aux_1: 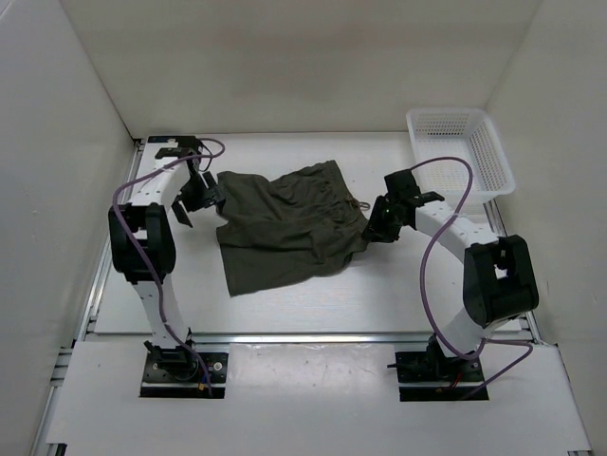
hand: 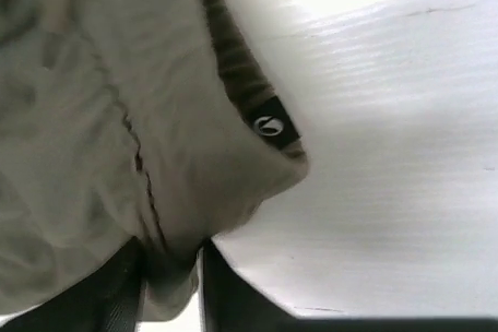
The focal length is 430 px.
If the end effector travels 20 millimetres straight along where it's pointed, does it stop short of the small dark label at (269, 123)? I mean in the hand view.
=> yep
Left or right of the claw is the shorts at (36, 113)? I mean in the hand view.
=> left
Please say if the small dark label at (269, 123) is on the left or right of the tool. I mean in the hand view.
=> right
